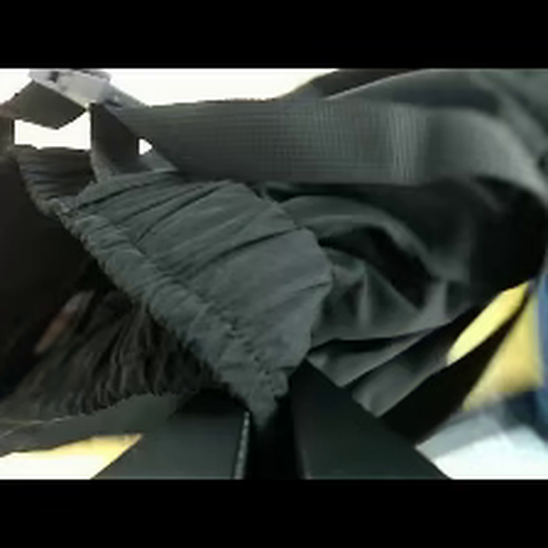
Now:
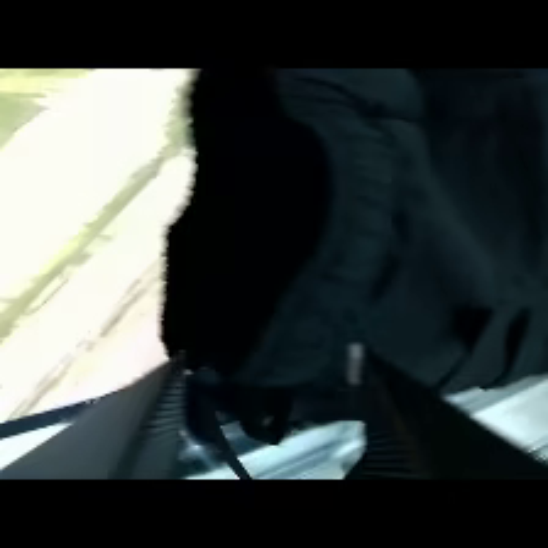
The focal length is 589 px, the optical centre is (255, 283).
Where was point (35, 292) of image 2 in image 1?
out of view
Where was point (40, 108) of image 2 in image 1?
out of view
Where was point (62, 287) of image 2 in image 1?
out of view
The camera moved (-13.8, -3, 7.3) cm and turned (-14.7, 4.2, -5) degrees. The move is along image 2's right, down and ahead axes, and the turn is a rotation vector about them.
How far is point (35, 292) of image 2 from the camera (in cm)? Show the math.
Same point in image 1: out of view, so can't triangulate
Estimated depth ≈ 25.8 cm
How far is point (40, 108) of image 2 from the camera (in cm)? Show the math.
Same point in image 1: out of view, so can't triangulate
Estimated depth ≈ 23.5 cm
